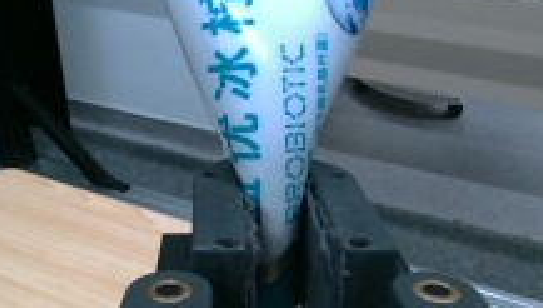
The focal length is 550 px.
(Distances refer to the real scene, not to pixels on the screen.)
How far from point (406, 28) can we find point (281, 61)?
133.3cm

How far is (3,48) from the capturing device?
1367 mm

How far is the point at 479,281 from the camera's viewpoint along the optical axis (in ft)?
4.29

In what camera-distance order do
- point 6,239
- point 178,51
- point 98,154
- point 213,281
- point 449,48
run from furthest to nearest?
point 98,154
point 178,51
point 449,48
point 6,239
point 213,281

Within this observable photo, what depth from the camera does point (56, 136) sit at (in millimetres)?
1478

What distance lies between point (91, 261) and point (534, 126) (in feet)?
5.77

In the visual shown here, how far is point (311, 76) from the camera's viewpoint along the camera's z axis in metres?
0.09

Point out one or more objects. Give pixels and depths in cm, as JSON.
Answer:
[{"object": "toothpaste tube", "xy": [274, 31], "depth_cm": 8.1}]

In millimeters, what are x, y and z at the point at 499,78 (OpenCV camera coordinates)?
(531, -175, 1334)

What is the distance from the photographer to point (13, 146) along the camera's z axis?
4.989ft

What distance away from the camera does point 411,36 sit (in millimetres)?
1352

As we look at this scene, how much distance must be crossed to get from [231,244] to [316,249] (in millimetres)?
16

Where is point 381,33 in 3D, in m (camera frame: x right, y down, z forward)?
(0.267, -0.294, 1.373)

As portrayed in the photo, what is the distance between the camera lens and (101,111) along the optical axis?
178.0 cm

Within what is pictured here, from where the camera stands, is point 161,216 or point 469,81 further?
point 469,81

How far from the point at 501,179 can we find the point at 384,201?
38.1 cm

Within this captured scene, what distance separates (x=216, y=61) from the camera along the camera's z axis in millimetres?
83

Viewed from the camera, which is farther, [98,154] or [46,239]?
[98,154]
